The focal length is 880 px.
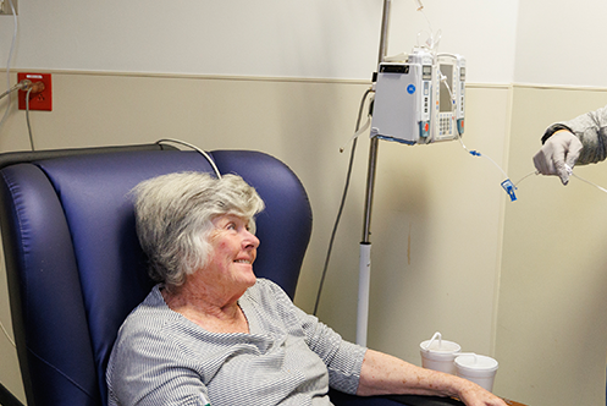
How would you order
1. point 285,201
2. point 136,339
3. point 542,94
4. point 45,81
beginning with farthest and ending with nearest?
point 45,81 > point 542,94 > point 285,201 > point 136,339

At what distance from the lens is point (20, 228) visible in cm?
155

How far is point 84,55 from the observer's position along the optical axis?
113 inches

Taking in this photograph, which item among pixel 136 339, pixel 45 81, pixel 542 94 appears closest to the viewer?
pixel 136 339

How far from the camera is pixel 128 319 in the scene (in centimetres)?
169

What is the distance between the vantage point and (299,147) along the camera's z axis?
2.67 meters

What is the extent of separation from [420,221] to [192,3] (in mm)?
971

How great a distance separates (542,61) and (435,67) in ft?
1.21

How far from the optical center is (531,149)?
96.4 inches

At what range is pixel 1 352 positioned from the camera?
3.09m

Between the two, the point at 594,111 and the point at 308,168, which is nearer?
the point at 594,111

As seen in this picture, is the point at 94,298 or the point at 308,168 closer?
the point at 94,298

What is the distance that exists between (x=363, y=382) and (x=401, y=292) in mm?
790

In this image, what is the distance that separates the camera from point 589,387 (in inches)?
95.0

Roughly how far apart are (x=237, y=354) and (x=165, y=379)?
19cm

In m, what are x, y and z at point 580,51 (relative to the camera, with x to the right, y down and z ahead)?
(0.71, -0.39, 2.33)

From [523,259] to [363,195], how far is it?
49cm

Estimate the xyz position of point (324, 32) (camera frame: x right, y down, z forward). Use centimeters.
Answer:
(6, -50, 258)

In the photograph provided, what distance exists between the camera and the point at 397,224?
2610 millimetres

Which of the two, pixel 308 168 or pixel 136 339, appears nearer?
pixel 136 339

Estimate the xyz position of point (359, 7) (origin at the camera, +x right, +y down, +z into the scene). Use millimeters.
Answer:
(158, -554, 2534)

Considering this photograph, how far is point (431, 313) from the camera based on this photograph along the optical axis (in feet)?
8.61

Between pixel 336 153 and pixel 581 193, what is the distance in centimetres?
70
